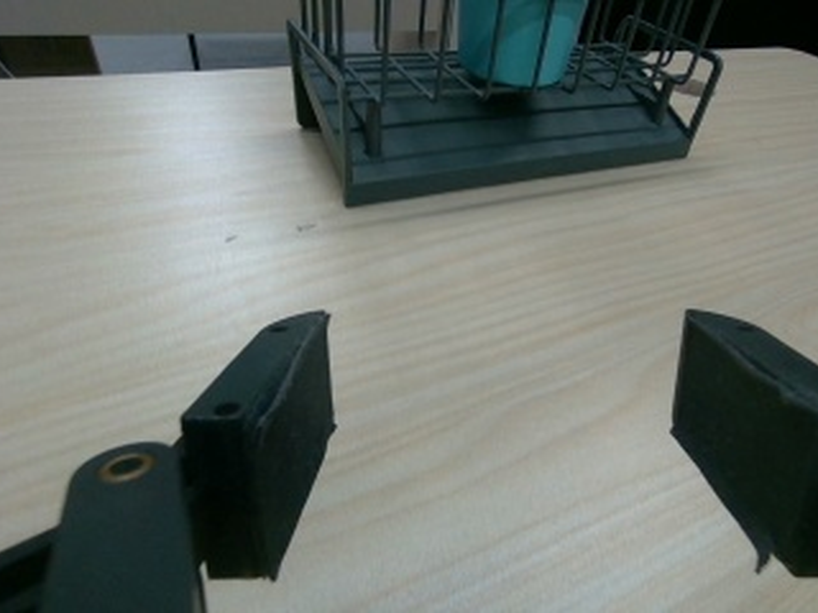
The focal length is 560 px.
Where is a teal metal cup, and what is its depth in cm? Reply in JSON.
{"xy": [515, 70], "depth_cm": 28.6}
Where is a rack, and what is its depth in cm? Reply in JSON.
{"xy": [430, 131], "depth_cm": 29.4}
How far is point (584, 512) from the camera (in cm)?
16.3
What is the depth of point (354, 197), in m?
0.27
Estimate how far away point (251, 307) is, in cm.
20.9
